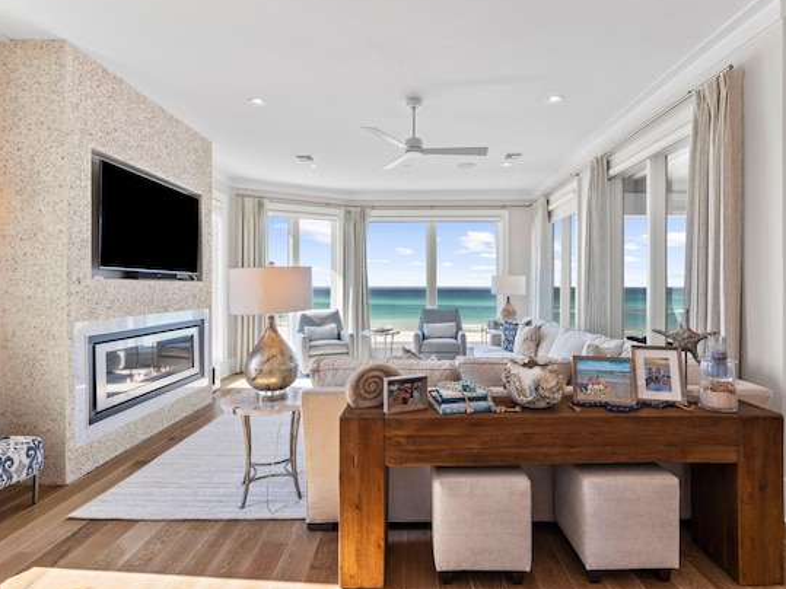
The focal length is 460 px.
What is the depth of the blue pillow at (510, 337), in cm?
587.9
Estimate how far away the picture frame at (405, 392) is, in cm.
205.1
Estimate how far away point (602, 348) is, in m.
3.177
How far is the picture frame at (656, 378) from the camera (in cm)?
214.5
